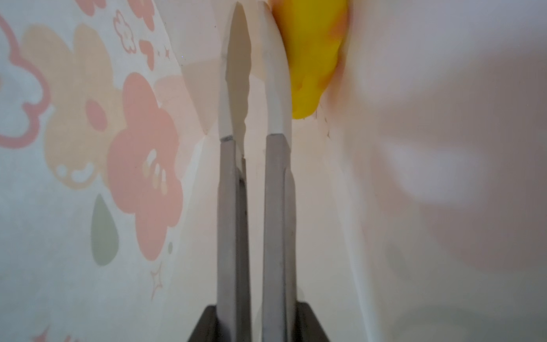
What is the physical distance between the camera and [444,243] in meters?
0.121

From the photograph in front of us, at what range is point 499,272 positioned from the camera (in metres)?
0.100

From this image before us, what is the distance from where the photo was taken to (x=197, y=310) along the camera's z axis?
0.766ft

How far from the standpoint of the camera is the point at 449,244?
0.119 m

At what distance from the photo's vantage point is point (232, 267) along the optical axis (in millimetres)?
83

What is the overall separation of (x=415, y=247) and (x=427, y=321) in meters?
0.031

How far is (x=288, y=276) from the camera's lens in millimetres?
82

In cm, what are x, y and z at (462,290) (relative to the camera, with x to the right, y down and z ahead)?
(7.6, 4.5, 11.3)

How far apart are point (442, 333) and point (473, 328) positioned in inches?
0.64

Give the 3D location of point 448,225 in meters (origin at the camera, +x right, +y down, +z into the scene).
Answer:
(0.074, 0.022, 0.119)

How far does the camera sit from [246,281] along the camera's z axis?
85 mm

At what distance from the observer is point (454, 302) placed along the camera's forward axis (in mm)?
116

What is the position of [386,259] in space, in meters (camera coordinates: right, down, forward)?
(0.064, 0.047, 0.156)

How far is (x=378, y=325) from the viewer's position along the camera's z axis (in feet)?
0.530
